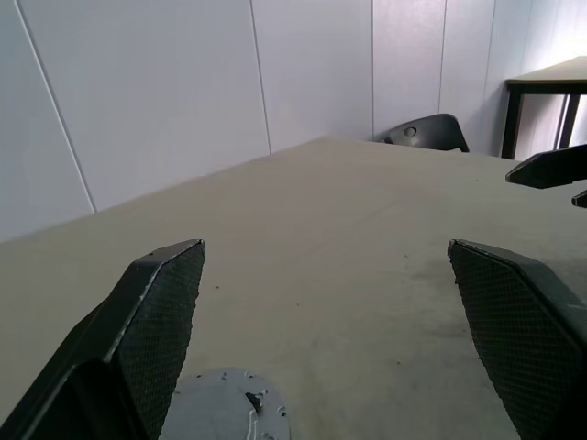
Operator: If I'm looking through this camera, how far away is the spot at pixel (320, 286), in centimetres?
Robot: around 34.8 cm
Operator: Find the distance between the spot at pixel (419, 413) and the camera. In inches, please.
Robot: around 8.6 in
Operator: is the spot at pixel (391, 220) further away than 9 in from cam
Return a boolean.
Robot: true
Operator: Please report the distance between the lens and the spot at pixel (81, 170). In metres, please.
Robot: around 0.572 m
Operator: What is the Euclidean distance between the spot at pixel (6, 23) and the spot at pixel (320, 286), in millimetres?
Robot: around 531 mm
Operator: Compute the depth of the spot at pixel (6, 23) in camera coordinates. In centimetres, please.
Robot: around 46.8 cm
